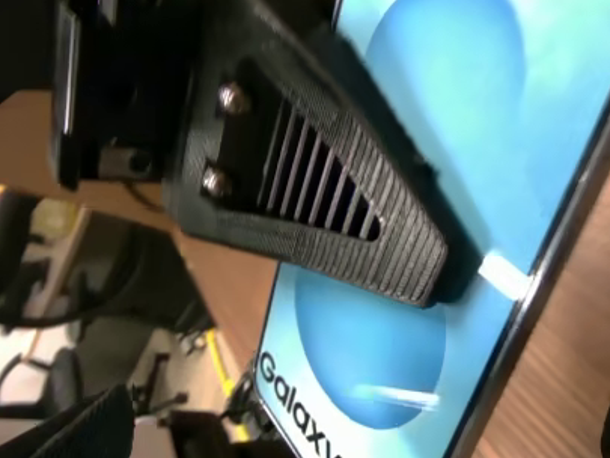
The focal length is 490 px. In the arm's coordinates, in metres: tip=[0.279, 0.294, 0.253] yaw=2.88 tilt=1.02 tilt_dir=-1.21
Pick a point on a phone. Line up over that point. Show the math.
Phone: pixel (512, 54)
Spot straight below the gripper: (394, 416)
Offset right in the picture ≈ 0.044 m
Offset up in the picture ≈ 0.053 m
Picture right, in the arm's axes = (cos(yaw), sin(yaw)) = (cos(2.88), sin(2.88)) = (-0.966, 0.259)
Picture up, in the arm's axes = (-sin(yaw), cos(yaw)) = (-0.259, -0.966)
Move = offset right * picture right + offset up * picture up = 0.044 * (-0.966, 0.259) + 0.053 * (-0.259, -0.966) = (-0.056, -0.040) m
Target = tip + move = (0.279, 0.294) + (-0.056, -0.040) = (0.223, 0.254) m
Length of the move = sqrt((-0.056)^2 + (-0.040)^2) = 0.069 m
Already lined up (within 0.02 m)? 0.069 >= 0.02, so no
